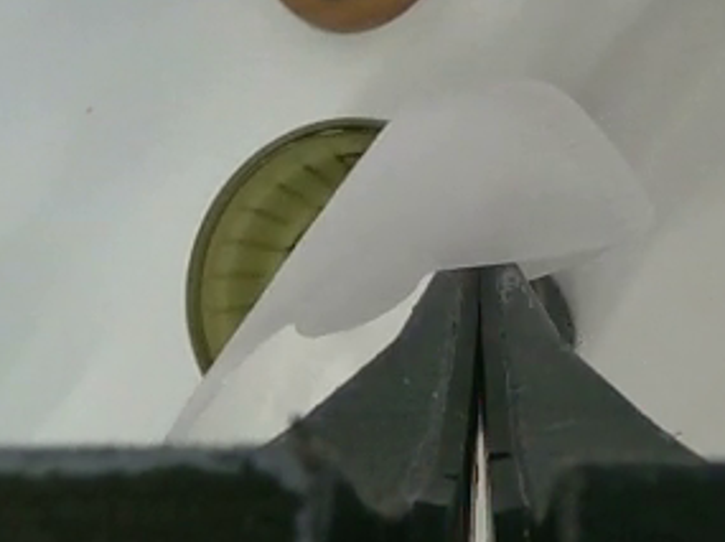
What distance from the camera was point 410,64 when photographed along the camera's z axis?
540mm

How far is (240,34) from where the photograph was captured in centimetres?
58.0

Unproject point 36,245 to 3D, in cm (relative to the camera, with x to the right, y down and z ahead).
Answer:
(-18.8, -1.7, 60.9)

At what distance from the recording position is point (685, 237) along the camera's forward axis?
477mm

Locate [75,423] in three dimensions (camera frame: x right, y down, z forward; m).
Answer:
(-0.156, 0.082, 0.583)

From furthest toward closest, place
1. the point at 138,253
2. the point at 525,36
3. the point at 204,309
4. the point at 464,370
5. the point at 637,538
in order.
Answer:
the point at 138,253 → the point at 525,36 → the point at 204,309 → the point at 464,370 → the point at 637,538

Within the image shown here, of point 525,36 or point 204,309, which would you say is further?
point 525,36

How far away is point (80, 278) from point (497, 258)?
486mm

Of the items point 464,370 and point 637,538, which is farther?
point 464,370

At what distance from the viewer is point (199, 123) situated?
582mm

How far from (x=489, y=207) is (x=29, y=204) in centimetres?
51.6

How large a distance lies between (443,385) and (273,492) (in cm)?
6.1

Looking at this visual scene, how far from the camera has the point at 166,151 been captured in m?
0.587

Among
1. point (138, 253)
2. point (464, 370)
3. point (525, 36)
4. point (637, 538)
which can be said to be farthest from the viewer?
point (138, 253)

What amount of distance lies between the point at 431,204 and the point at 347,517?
0.373ft

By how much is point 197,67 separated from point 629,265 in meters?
0.276

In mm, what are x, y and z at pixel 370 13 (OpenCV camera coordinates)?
(4, -138, 528)

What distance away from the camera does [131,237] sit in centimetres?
58.7

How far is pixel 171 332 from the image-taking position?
0.569m

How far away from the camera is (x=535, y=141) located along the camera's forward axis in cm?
15.3

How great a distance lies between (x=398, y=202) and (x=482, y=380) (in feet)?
0.200

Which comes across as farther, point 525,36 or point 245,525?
point 525,36

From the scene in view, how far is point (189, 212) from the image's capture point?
0.576 meters
